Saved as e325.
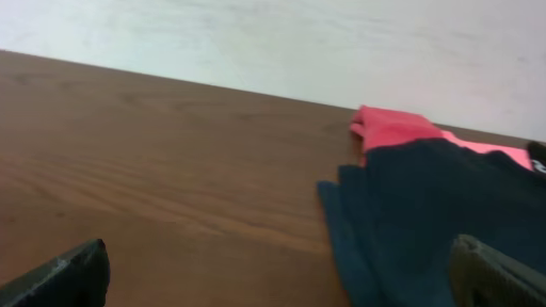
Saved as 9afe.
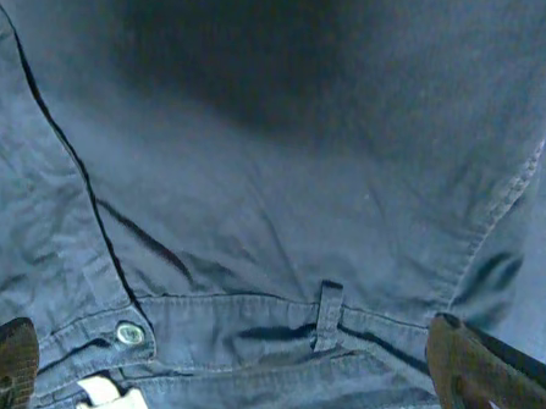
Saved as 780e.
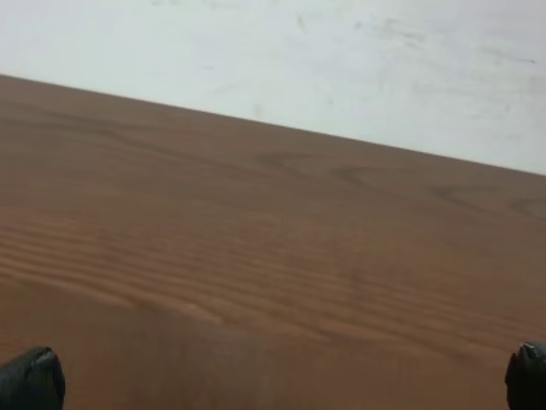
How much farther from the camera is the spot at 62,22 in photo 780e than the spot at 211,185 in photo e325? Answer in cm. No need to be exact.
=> 16
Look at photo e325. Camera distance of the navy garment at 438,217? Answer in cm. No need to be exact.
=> 33
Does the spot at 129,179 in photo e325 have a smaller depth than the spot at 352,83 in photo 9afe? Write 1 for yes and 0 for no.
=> 0
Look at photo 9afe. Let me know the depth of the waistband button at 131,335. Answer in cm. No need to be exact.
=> 22
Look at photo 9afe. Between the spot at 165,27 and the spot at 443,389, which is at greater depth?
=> spot at 165,27
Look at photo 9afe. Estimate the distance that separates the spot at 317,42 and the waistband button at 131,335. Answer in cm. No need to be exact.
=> 19
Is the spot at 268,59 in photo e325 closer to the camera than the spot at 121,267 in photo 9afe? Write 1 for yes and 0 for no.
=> 0
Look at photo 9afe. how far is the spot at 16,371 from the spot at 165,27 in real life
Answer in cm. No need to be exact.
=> 17
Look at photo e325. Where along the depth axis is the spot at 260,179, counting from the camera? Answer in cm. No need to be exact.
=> 41
